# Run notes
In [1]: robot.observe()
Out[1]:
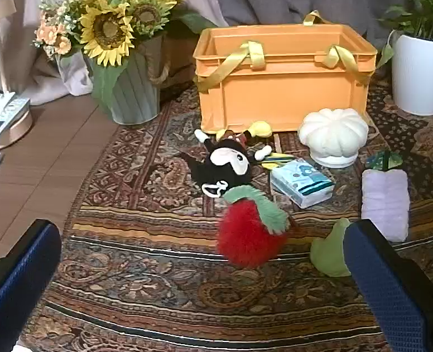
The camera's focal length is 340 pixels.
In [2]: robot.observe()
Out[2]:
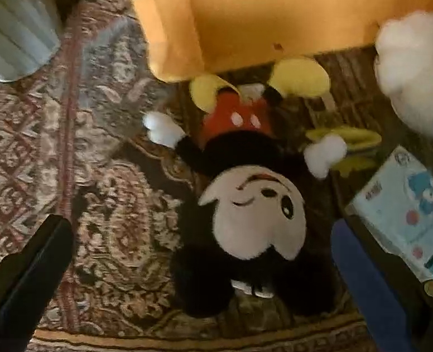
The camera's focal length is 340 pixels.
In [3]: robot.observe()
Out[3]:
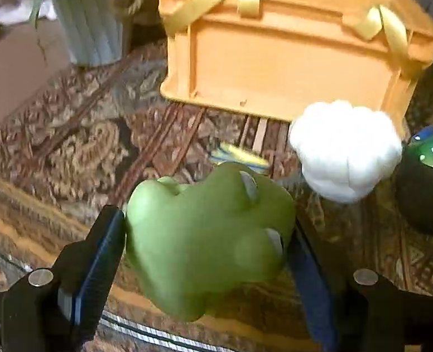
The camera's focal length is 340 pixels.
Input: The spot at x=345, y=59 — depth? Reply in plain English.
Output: About 311 mm from the camera.
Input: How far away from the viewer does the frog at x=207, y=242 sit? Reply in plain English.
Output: Somewhere near 99 mm.
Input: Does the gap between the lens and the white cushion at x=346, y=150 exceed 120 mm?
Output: yes
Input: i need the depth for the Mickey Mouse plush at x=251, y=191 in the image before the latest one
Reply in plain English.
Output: Around 168 mm.
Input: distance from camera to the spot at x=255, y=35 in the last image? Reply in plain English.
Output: Estimated at 319 mm.
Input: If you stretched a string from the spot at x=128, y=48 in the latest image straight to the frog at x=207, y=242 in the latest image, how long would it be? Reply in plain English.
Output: Around 456 mm.
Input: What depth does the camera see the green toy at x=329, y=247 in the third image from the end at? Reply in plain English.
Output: Its depth is about 347 mm.
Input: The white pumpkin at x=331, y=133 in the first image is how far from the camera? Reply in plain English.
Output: Somewhere near 466 mm.
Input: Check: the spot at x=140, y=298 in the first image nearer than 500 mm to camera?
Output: yes
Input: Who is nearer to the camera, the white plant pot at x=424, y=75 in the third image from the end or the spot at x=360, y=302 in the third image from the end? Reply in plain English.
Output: The closer one is the spot at x=360, y=302 in the third image from the end.
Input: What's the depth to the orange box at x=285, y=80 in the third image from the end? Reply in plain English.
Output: It's roughly 519 mm from the lens.
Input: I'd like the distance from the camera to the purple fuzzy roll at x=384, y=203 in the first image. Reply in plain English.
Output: It's roughly 350 mm from the lens.
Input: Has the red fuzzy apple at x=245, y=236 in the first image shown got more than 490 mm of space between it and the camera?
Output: no
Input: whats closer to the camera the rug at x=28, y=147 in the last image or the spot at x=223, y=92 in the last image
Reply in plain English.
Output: The rug at x=28, y=147 in the last image, it seems.
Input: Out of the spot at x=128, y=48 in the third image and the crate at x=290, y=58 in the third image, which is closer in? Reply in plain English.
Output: Pretty sure it's the crate at x=290, y=58 in the third image.
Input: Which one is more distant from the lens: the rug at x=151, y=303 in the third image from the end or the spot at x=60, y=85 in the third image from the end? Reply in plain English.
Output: The spot at x=60, y=85 in the third image from the end, it's more distant.
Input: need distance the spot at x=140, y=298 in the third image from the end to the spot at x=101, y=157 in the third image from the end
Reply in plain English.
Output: It's about 296 mm.
